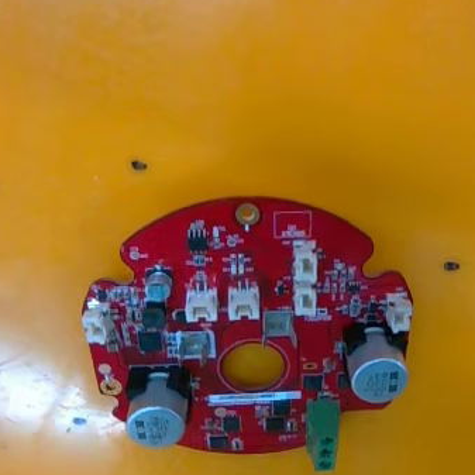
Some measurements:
The width of the round red circuit board at (257, 324) is 3.5 in.
